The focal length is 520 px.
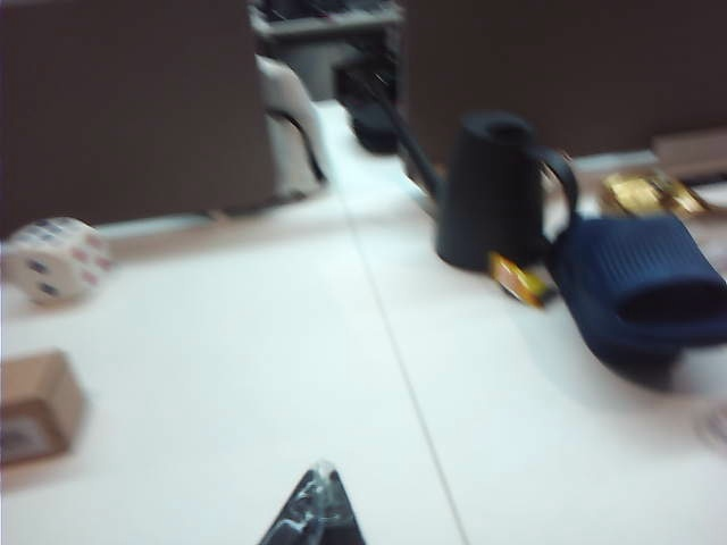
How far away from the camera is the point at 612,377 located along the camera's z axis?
466 mm

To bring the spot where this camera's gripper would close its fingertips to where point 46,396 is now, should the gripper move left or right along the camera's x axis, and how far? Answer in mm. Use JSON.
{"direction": "left", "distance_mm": 248}

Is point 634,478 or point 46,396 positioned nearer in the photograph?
point 634,478

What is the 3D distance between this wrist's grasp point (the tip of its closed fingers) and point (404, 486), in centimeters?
31.3

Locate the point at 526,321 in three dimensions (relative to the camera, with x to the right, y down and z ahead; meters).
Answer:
(0.165, 0.054, 0.544)

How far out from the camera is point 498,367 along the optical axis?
486 mm

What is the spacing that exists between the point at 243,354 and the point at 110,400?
126mm

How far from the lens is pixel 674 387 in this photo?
1.479 feet

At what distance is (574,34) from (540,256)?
0.348m

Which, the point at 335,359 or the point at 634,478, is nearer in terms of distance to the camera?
the point at 634,478

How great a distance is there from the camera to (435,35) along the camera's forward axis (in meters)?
0.712

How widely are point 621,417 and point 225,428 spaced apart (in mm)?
331

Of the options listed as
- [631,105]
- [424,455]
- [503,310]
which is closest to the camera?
[424,455]

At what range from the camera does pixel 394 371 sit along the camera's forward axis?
491 mm

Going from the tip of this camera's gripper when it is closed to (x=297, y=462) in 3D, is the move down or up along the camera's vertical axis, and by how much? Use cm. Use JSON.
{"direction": "down", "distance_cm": 11.4}

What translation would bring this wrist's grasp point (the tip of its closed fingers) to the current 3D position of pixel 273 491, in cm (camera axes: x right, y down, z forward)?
(-6.3, 12.7, 29.1)

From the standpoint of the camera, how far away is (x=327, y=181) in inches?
34.97

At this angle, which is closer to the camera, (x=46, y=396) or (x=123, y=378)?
(x=46, y=396)

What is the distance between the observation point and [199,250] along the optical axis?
734 millimetres

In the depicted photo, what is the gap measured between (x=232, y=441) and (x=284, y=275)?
10.44 inches

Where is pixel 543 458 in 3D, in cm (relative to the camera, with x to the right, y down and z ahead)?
(13.3, 14.3, 39.7)

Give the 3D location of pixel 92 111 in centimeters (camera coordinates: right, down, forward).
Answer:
(-37.0, -21.2, 69.3)

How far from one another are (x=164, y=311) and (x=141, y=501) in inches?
10.40

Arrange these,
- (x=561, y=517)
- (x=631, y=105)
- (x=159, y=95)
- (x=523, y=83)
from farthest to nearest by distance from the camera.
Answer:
1. (x=631, y=105)
2. (x=523, y=83)
3. (x=159, y=95)
4. (x=561, y=517)

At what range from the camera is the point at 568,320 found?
1.774 ft

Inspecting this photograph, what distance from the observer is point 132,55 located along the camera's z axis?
0.667 metres

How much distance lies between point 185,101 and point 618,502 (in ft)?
2.212
